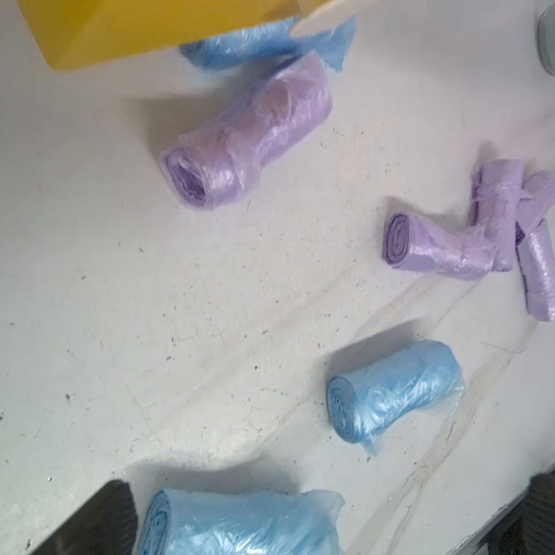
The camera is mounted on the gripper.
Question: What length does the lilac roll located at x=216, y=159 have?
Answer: 10.5 centimeters

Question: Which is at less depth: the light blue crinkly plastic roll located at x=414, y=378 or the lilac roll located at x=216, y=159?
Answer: the lilac roll

